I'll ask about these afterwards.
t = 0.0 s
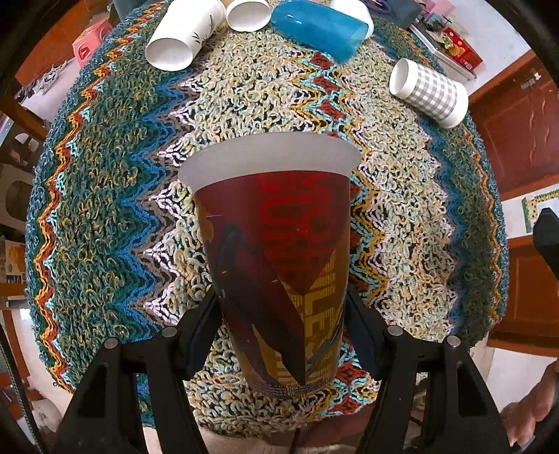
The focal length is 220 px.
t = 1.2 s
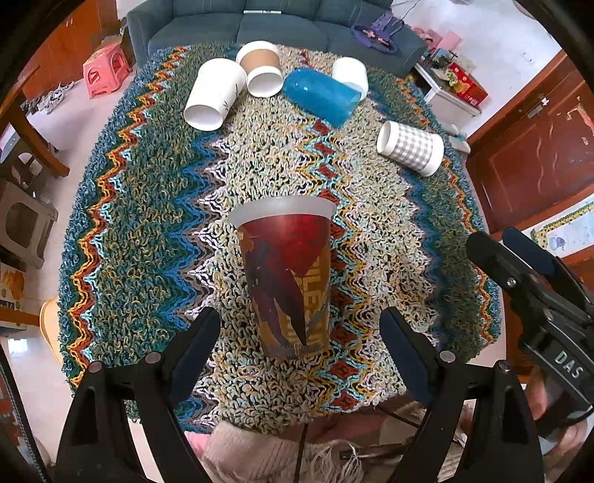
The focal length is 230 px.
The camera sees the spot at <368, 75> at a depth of 39.5 cm.
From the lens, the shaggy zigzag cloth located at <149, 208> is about 20.2 cm away.
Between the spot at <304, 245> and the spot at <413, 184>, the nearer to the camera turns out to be the spot at <304, 245>.
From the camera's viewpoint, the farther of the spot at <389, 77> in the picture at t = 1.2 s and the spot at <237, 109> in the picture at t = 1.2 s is the spot at <389, 77> in the picture at t = 1.2 s.
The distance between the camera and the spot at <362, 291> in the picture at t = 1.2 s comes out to 23.4 cm.
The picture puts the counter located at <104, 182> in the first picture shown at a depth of 12.4 cm.
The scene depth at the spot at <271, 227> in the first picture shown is 6.7 cm.
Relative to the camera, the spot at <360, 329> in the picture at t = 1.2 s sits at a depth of 22.0 cm.
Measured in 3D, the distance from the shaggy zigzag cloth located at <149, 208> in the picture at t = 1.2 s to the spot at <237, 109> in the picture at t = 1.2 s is 18.1 cm.
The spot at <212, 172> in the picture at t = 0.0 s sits 6.5 cm from the camera.
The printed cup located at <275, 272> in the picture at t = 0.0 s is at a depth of 6.8 cm.
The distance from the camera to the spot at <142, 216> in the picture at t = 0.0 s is 13.2 cm.
